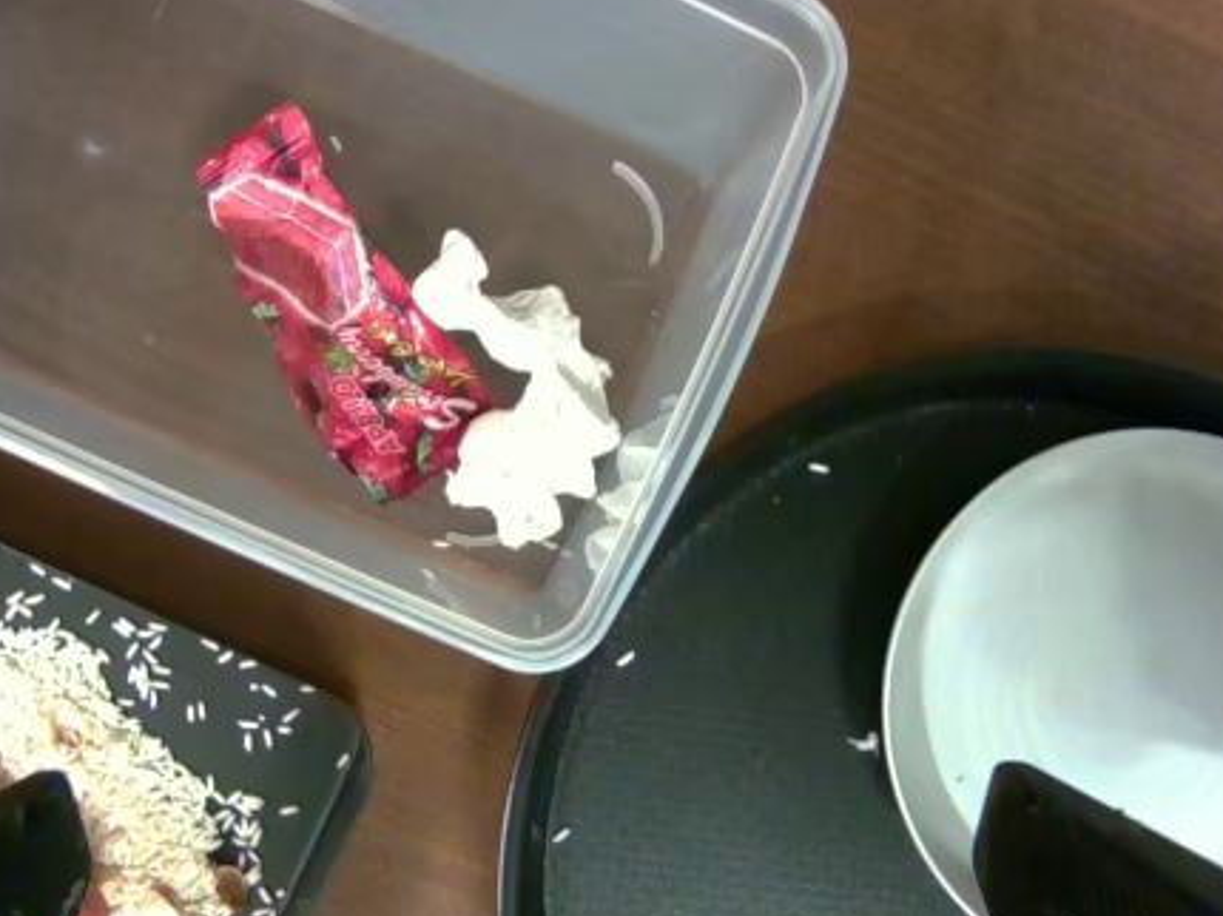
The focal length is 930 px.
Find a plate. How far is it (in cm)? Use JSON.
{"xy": [1159, 635], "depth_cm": 32.6}
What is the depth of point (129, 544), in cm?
31.5
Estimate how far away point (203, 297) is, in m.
0.32
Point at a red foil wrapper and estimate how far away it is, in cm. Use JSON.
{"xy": [388, 391], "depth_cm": 31.3}
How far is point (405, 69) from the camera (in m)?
0.33
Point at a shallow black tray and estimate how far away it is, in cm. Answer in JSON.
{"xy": [738, 857], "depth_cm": 31.8}
